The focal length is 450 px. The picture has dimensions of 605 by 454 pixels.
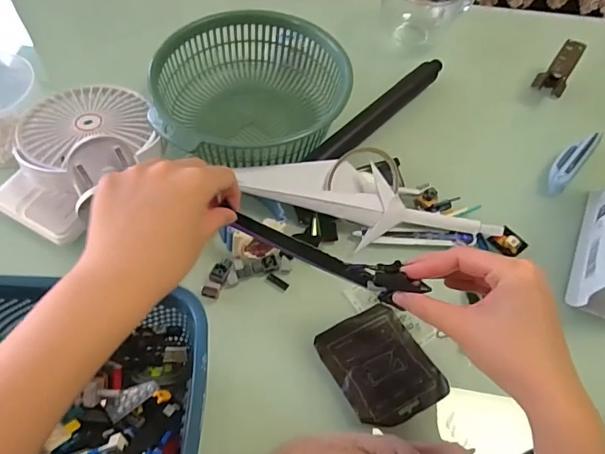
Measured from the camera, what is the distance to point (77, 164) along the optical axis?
1.281 feet

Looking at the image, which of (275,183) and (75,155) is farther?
(275,183)

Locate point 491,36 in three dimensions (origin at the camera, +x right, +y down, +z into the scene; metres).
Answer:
(0.259, -0.263, 0.652)

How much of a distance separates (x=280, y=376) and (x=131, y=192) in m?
0.275

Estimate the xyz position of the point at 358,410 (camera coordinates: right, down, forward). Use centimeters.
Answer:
(4.7, 15.7, 38.5)

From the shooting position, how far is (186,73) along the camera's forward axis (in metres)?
0.569

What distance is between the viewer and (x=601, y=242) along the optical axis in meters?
0.471

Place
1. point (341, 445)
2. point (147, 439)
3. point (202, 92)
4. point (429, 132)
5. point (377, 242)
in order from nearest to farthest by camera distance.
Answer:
point (147, 439) → point (341, 445) → point (377, 242) → point (202, 92) → point (429, 132)

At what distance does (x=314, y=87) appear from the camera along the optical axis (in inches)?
24.03

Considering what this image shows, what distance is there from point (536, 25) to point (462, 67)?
9.8 centimetres

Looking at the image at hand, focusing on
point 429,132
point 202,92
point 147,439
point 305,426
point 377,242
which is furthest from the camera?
point 429,132

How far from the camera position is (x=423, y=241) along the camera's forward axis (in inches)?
19.54

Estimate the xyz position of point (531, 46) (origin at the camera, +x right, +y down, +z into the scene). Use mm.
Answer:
(302, -240, 633)

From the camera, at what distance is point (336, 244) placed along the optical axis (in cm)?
49.0

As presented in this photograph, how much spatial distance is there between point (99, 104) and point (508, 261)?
43.9 cm

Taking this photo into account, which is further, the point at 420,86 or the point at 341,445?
the point at 420,86

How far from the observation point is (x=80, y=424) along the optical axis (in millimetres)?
307

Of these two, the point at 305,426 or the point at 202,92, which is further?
the point at 202,92

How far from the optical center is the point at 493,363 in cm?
29.3

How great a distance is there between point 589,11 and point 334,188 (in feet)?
4.030

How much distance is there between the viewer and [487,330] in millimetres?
296

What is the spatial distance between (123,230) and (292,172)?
10.86 inches

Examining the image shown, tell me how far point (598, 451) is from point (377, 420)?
160 millimetres
